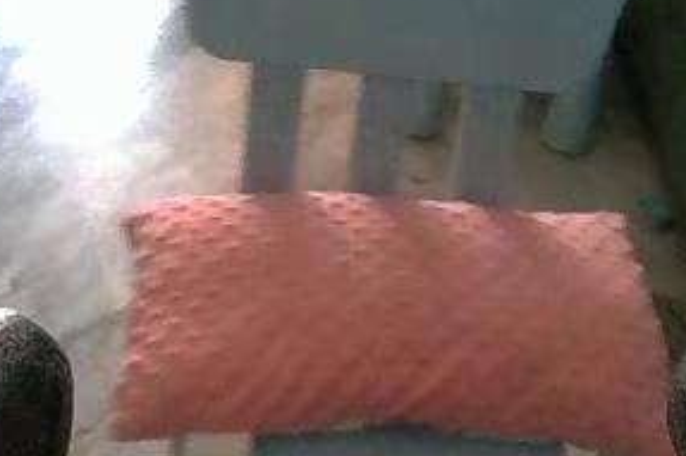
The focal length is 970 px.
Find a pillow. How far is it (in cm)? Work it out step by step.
Location: (290, 311)
Edges: (133, 310), (663, 340)
Span in the image = sqrt((663 - 133)^2 + (340 - 310)^2) = 531 px
Actual span: about 40.7 cm
Distance = focal length * actual span / span in the image = 970 * 40.7 / 531 = 74.3 cm
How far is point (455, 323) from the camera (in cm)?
71.4
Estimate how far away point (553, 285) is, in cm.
75.7
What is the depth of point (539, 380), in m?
0.706
